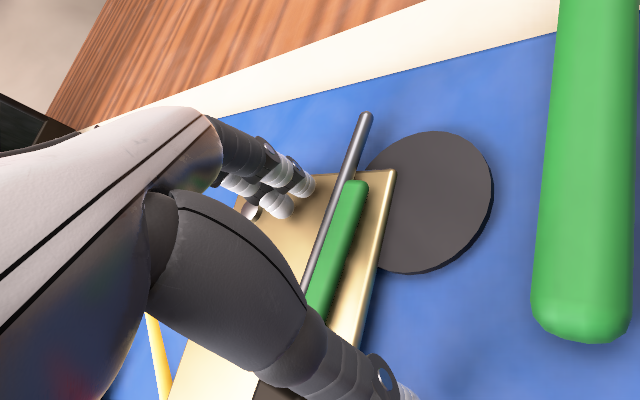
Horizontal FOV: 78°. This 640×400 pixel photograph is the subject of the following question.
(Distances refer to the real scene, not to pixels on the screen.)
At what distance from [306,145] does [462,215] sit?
121mm

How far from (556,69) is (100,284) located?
161mm

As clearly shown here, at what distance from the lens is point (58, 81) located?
1.745m

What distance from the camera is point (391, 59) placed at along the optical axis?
0.270 meters

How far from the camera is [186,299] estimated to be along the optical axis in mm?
82

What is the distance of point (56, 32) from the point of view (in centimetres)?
174.1

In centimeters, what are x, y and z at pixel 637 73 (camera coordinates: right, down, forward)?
(10.9, -4.3, 13.6)

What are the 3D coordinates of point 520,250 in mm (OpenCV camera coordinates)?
(75, 19, 148)

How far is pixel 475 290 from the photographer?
152 mm

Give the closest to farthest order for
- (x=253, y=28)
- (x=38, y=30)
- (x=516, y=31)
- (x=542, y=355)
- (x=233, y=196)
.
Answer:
1. (x=542, y=355)
2. (x=516, y=31)
3. (x=233, y=196)
4. (x=253, y=28)
5. (x=38, y=30)

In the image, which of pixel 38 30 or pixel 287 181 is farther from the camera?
pixel 38 30

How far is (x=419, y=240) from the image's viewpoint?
17.0cm

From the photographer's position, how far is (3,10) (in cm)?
160.5

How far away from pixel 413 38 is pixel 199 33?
0.383 m

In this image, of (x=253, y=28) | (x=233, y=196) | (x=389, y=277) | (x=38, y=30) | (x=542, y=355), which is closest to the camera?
(x=542, y=355)

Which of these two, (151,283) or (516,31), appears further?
(516,31)

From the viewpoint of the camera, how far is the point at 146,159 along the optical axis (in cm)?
8.8

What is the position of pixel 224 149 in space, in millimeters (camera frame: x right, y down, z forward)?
(-34, -18, 143)

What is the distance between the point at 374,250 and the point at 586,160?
88 millimetres

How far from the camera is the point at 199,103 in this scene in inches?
17.45

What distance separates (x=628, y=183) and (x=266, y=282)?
0.369 ft

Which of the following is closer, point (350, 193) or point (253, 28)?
point (350, 193)
